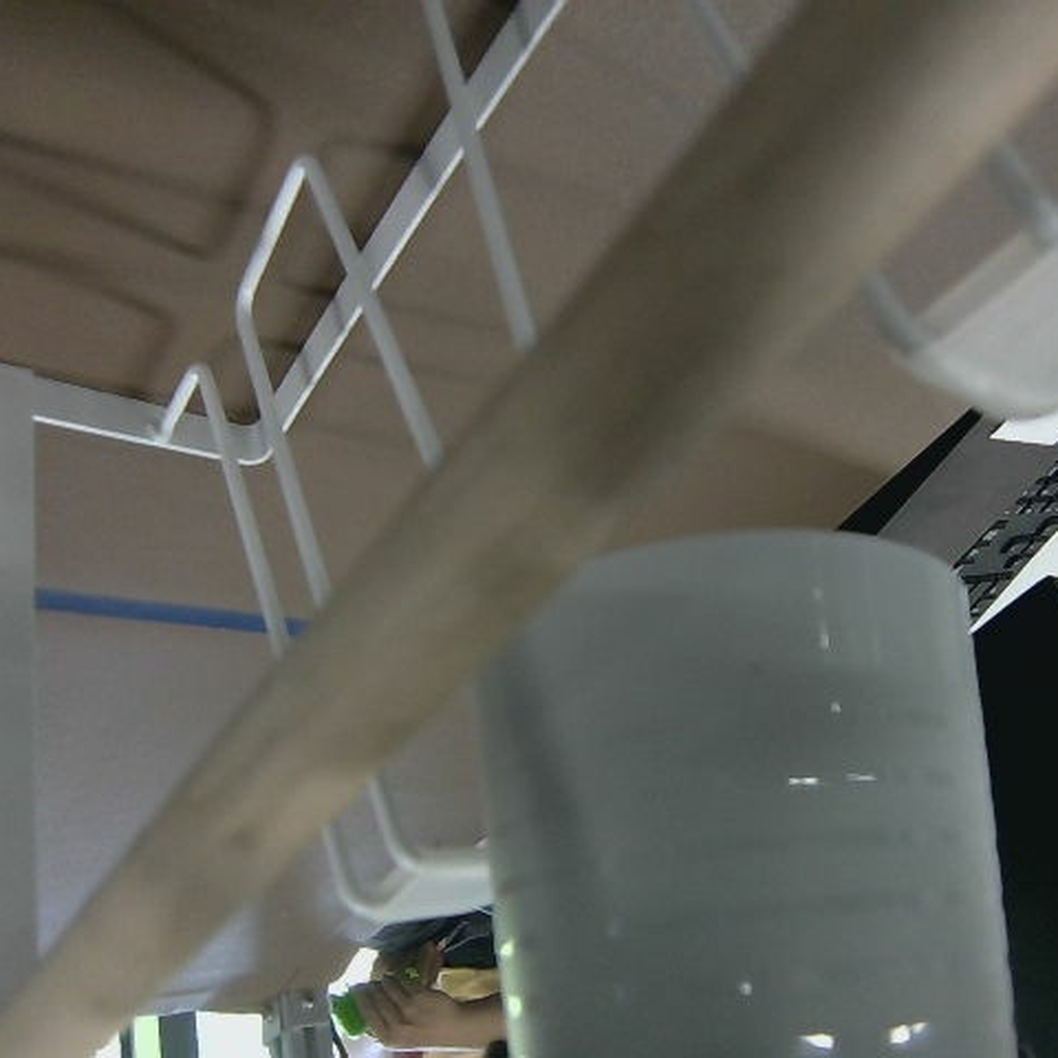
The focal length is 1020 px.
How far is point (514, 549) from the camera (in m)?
0.071
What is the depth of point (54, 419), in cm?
24.6
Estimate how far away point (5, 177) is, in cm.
21.0
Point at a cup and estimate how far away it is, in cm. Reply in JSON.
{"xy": [746, 865], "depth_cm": 10.3}
